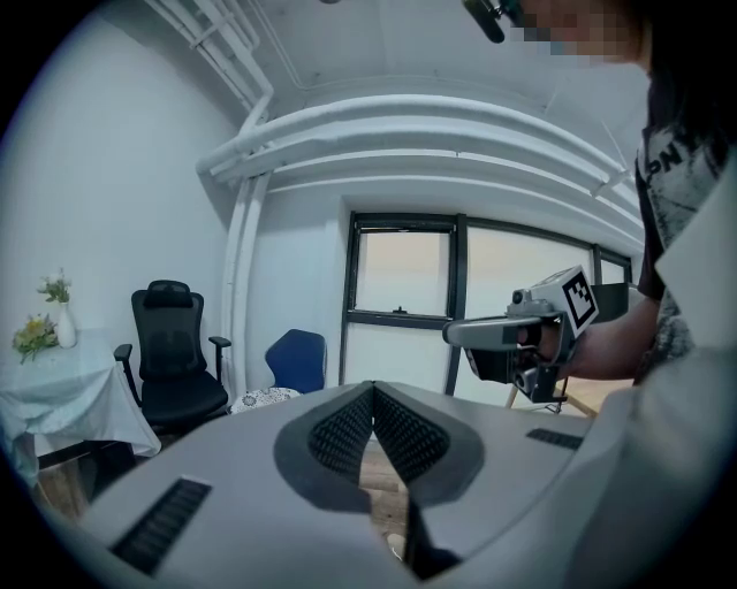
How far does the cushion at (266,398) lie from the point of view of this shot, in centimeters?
81.8cm
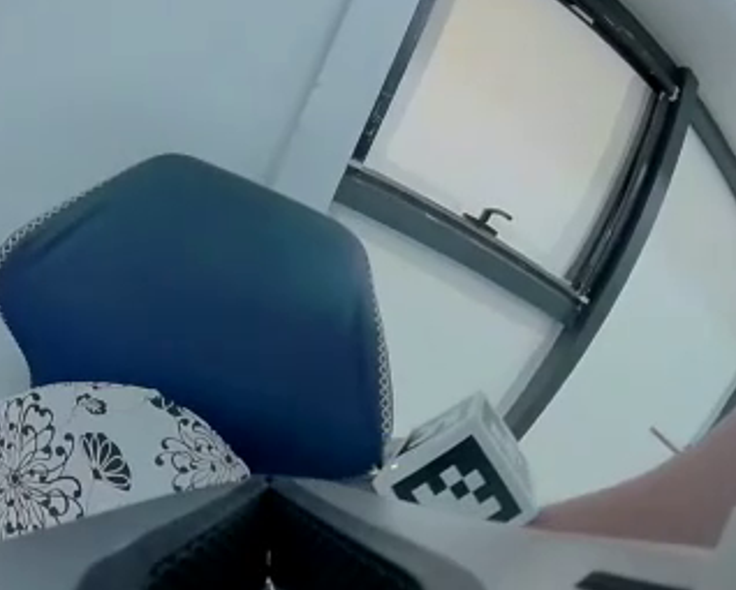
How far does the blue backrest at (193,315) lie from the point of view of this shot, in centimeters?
33.9cm
